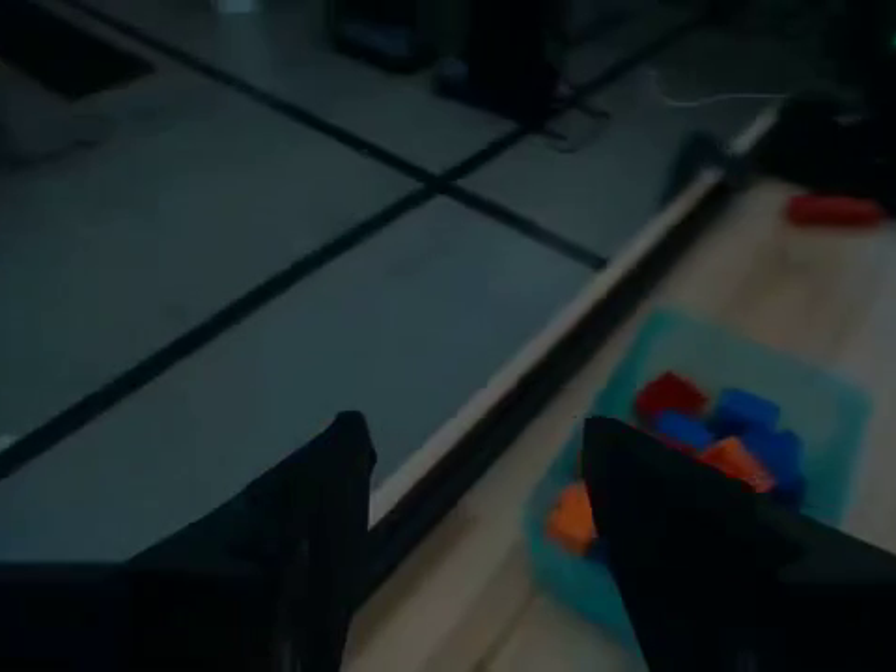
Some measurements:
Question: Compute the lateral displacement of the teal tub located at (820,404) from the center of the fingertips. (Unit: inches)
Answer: right by 8.3

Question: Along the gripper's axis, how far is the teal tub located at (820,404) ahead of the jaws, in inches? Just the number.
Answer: 8.5

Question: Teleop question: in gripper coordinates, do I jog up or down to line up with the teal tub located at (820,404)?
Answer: down

